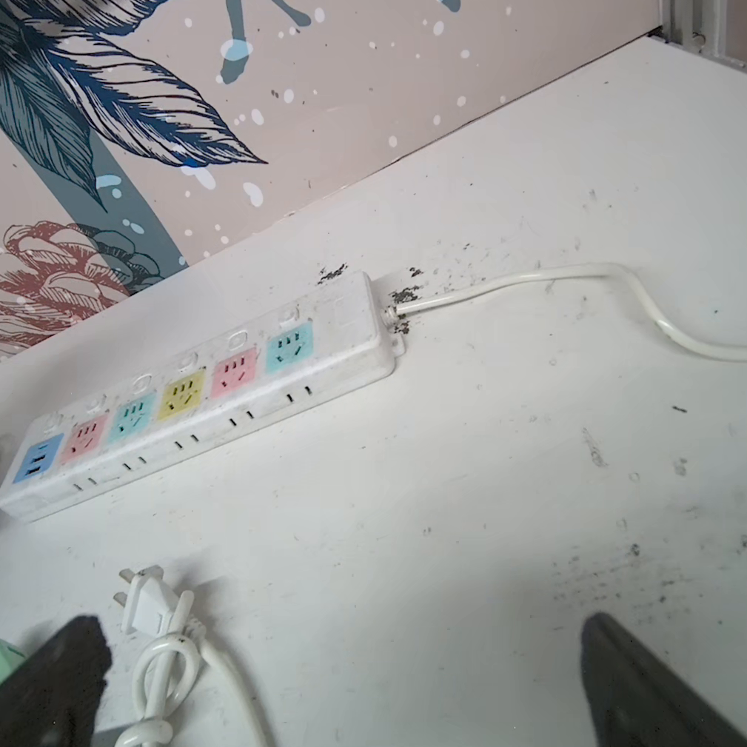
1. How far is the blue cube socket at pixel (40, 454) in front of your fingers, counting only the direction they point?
9.5 inches.
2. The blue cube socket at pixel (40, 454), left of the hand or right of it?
Left.
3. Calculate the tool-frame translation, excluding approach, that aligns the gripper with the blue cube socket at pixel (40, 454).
Left by 8.7 inches and down by 5.6 inches.
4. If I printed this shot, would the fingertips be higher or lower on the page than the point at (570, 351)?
Lower.
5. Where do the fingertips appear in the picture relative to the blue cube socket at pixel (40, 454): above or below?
Below.
